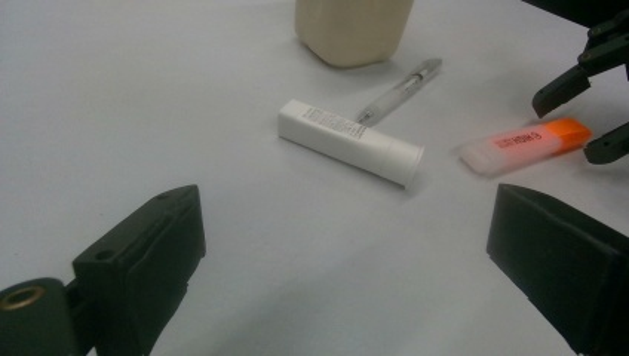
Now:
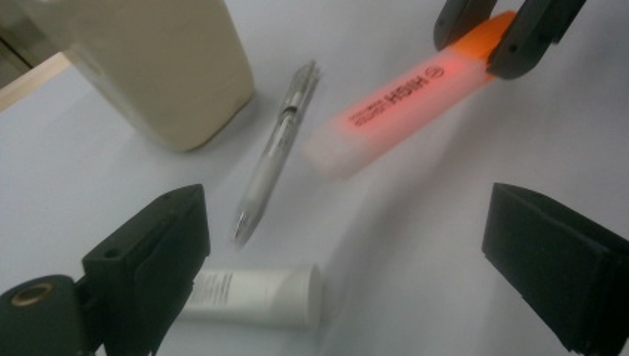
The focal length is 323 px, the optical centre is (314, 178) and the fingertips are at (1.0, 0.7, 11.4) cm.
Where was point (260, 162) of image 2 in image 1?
[389, 92]
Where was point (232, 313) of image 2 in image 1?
[359, 147]
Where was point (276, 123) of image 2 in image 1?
[404, 80]
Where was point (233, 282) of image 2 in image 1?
[368, 130]
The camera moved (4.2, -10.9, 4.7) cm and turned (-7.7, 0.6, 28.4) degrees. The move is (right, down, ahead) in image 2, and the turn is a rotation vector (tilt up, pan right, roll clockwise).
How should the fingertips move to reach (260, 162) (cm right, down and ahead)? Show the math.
Match in image 1: (389, 92)
Lens distortion: small
Without the rotation = (389, 92) rotated by (7.7, -0.6, -28.4) degrees = (326, 19)
Shift in y = 19 - 162 = -143 px
Pixels from centre = 19 - 178 = -159 px
Depth = (focal length * move down - pixels from centre * move ahead) / shift = (323 * (-10.9) - (-159) * 4.7) / (-143) = (-3520.7 - (-747.3)) / (-143) = -2773.4 / (-143) = 19.4 cm
Right of the camera = (x - centre x) * depth / focal length = (260 - 314) * 19.4 / 323 = -3.2 cm
Down from the camera = (y - centre y) * depth / focal length = (162 - 178) * 19.4 / 323 = -1.0 cm
From the fingertips = (right, down, depth) - fingertips = (-3.2, -1.0, 19.4) - (1.0, 0.7, 11.4) = (-4.2, -1.7, 8.0) cm
If I closed now, would that point be between the fingertips? no
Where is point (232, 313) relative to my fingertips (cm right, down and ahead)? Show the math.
Match in image 1: (359, 147)
Lens distortion: small
Without the rotation = (359, 147) rotated by (7.7, -0.6, -28.4) degrees = (325, 87)
Shift in y = 87 - 313 = -226 px
Pixels from centre = 87 - 178 = -91 px
Depth = (focal length * move down - pixels from centre * move ahead) / shift = (323 * (-10.9) - (-91) * 4.7) / (-226) = (-3520.7 - (-427.7)) / (-226) = -3093 / (-226) = 13.7 cm
Right of the camera = (x - centre x) * depth / focal length = (232 - 314) * 13.7 / 323 = -3.5 cm
Down from the camera = (y - centre y) * depth / focal length = (313 - 178) * 13.7 / 323 = 5.7 cm
From the fingertips = (right, down, depth) - fingertips = (-3.5, 5.7, 13.7) - (1.0, 0.7, 11.4) = (-4.5, 5.0, 2.3) cm
If I closed now, would that point be between the fingertips? no
